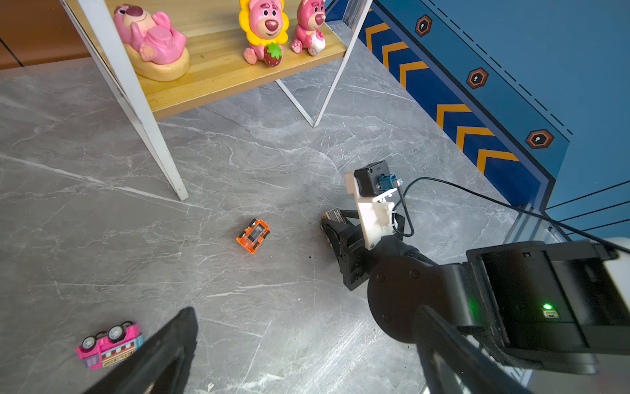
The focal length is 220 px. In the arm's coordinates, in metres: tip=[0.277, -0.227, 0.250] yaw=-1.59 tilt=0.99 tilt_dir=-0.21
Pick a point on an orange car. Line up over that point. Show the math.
Orange car: at (252, 235)
Going straight down, the gripper lands at: (254, 322)
Error right in the image ~ -0.016 m
Error up in the image ~ 0.099 m
Image right, in the arm's axes = (cos(yaw), sin(yaw)) = (cos(-1.59), sin(-1.59)) = (-0.019, -1.000)
Image up, in the arm's axes = (-sin(yaw), cos(yaw)) = (1.000, -0.019)
Move = error right * image right + error up * image up = -0.016 * (-0.019, -1.000) + 0.099 * (1.000, -0.019) = (0.099, 0.014) m
New position = tip + move = (0.277, -0.227) + (0.099, 0.014) = (0.376, -0.213) m
Length of the move = sqrt(0.099**2 + 0.014**2) = 0.100 m
Lined up to begin with (within 0.02 m)? 0.100 >= 0.02, so no
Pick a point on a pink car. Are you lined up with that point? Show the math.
Pink car: at (103, 349)
Going straight down, the gripper lands at: (254, 322)
Error right in the image ~ -0.150 m
Error up in the image ~ -0.023 m
Image right, in the arm's axes = (cos(yaw), sin(yaw)) = (cos(-1.59), sin(-1.59)) = (-0.019, -1.000)
Image up, in the arm's axes = (-sin(yaw), cos(yaw)) = (1.000, -0.019)
Move = error right * image right + error up * image up = -0.150 * (-0.019, -1.000) + (-0.023) * (1.000, -0.019) = (-0.020, 0.150) m
New position = tip + move = (0.277, -0.227) + (-0.020, 0.150) = (0.257, -0.077) m
Length of the move = sqrt((-0.020)**2 + 0.150**2) = 0.151 m
Lined up (within 0.02 m)? 0.151 >= 0.02, so no
